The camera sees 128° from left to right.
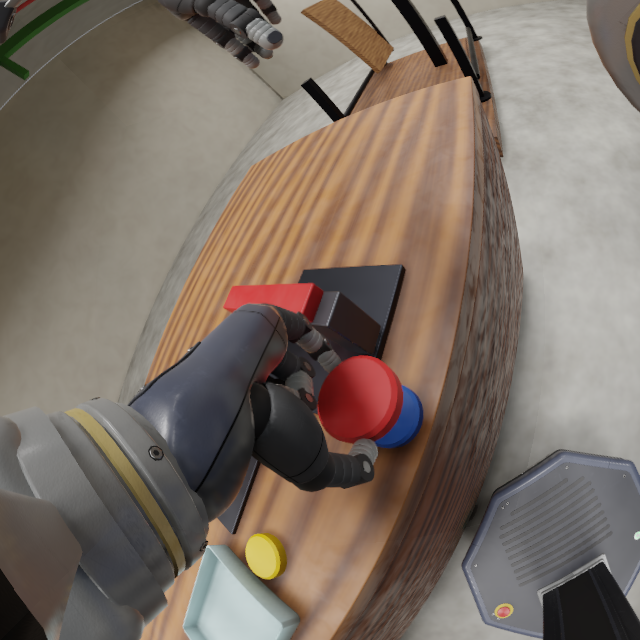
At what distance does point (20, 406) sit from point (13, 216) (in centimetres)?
278.2

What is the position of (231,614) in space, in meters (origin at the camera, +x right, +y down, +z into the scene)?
(-0.122, 0.406, 0.230)

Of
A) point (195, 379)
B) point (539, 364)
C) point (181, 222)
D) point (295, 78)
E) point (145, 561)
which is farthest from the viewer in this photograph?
point (295, 78)

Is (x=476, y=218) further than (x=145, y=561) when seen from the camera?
Yes

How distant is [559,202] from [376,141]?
3.343 ft

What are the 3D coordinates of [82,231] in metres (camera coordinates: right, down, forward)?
(-3.537, -1.318, 3.091)

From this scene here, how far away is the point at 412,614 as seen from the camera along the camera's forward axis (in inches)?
19.21

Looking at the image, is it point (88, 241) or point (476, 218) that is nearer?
point (476, 218)

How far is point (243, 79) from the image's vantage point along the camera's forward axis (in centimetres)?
456.8

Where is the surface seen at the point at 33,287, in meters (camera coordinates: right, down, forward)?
(-4.096, -0.465, 2.610)

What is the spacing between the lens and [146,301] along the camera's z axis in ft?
13.103

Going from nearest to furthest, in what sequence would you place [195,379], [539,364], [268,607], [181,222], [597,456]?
[195,379], [268,607], [597,456], [539,364], [181,222]

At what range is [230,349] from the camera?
0.100 meters

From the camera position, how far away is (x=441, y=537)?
0.386m

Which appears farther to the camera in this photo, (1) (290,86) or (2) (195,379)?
(1) (290,86)

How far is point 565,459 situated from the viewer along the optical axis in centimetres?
42.9

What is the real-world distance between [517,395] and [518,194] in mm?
899

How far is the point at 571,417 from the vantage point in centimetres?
61.0

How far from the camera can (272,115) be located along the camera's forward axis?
16.346 ft

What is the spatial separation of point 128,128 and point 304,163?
195.71 inches

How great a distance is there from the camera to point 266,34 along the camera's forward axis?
110 millimetres

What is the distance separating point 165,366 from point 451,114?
2.710 ft

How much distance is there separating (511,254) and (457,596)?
106.9cm
